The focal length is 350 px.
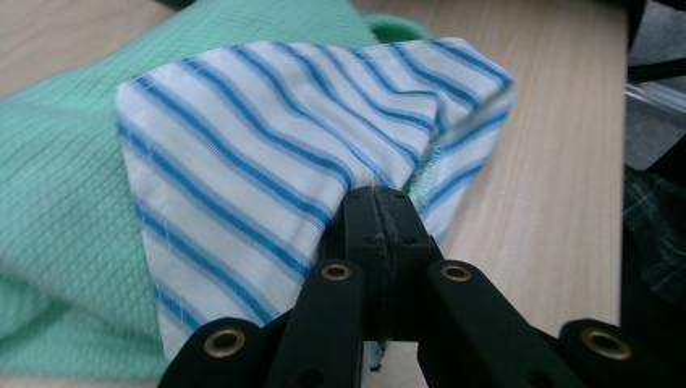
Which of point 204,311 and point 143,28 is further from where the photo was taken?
point 143,28

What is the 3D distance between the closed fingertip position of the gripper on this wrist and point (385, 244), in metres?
0.035

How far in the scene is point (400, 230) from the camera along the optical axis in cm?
8.0

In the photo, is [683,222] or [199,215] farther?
[683,222]

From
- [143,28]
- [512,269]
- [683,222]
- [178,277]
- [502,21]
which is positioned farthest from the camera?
[683,222]

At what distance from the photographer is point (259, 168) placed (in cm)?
8.6

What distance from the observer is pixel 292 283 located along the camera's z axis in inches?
3.31

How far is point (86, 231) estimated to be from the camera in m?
0.090

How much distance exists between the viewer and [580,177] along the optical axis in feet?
0.506

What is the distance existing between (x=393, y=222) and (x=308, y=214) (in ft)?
0.069

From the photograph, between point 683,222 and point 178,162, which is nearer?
point 178,162

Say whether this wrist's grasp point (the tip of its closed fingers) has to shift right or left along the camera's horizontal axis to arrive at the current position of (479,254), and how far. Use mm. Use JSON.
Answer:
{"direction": "right", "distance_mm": 42}

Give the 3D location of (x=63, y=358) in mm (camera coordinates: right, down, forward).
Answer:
(-83, 48, 103)

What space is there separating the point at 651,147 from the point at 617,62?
1215mm

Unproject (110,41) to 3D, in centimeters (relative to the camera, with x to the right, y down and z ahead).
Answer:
(-10.0, -6.6, 15.0)

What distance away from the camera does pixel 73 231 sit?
0.089m

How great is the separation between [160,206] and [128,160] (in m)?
0.012

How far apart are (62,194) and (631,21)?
286mm

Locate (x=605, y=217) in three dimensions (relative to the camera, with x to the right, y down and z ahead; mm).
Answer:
(111, 10, 147)

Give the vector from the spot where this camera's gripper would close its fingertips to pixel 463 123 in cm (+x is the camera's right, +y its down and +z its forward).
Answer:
(3.4, -3.3, 1.3)

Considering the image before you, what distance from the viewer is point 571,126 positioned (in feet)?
0.542

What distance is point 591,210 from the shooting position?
0.148 metres

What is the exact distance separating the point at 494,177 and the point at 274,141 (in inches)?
3.96

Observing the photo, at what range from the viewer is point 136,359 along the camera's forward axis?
0.102 metres

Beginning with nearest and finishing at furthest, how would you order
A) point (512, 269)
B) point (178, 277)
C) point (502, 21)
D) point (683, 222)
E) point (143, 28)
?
point (178, 277) → point (512, 269) → point (143, 28) → point (502, 21) → point (683, 222)

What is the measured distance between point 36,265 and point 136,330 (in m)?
0.032

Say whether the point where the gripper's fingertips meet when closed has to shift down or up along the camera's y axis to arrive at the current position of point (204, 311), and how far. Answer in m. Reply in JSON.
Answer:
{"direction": "down", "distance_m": 0.019}
